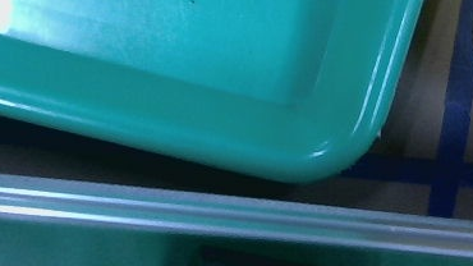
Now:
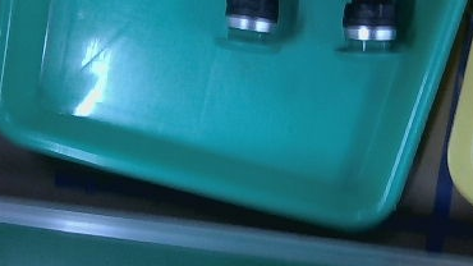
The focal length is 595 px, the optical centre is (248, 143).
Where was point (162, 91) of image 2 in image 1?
out of view
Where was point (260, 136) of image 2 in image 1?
[138, 18]
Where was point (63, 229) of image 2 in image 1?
out of view
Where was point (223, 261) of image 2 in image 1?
[45, 239]
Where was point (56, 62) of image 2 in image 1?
out of view
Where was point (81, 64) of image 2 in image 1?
out of view
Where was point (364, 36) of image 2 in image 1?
out of view
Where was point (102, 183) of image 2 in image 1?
out of view
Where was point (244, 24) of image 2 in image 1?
out of view
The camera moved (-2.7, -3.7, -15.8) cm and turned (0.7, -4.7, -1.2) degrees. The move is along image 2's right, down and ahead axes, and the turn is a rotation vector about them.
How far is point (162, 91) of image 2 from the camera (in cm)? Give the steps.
Same point in image 1: out of view, so can't triangulate
Estimated depth ~ 36.7 cm
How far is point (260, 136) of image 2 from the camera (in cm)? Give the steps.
Same point in image 1: (138, 18)
Lens distortion: small
Without the rotation = (138, 18) rotated by (-0.7, 4.7, 1.2) degrees = (191, 25)
Disparity in y = 25 - 136 = -111 px
Pixels from centre = 25 - 143 = -118 px
Depth = (focal length * move down - pixels from centre * move ahead) / disparity = (595 * (-3.7) - (-118) * (-15.8)) / (-111) = (-2201.5 - 1864.4) / (-111) = -4065.9 / (-111) = 36.6 cm
